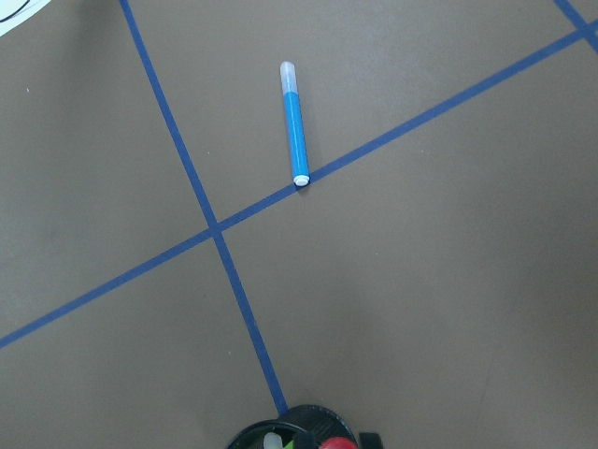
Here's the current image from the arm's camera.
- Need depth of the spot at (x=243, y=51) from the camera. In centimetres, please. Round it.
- About 48cm.
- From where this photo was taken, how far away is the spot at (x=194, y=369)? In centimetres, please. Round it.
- I'd estimate 41cm.
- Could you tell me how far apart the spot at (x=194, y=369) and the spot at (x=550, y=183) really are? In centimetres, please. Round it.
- 36cm
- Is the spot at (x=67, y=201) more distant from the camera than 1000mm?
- No
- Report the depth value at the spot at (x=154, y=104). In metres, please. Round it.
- Around 0.49m.
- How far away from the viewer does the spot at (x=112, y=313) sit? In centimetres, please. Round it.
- Its depth is about 44cm.
